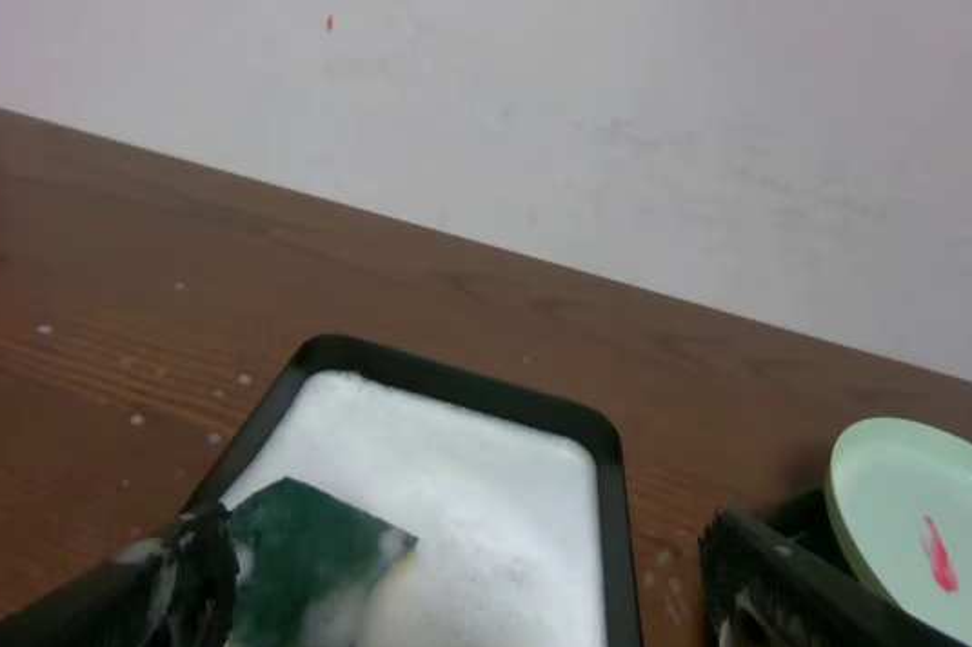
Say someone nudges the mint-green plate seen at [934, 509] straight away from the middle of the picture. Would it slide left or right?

Right.

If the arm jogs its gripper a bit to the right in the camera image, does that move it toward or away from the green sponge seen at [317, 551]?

Away from.

